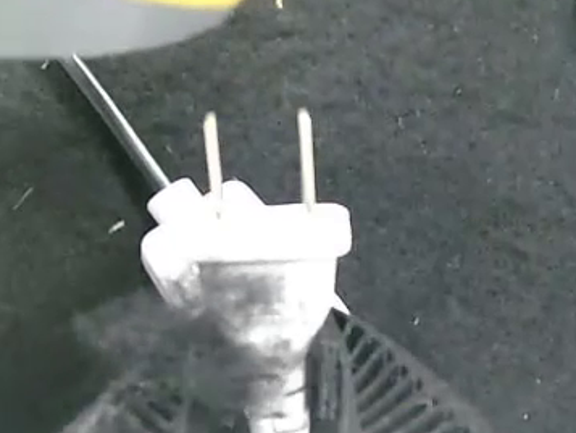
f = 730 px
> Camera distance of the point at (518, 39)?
8.2in
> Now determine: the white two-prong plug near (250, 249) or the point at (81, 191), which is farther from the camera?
the point at (81, 191)
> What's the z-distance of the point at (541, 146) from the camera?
7.9in
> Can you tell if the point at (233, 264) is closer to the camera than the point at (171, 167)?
yes
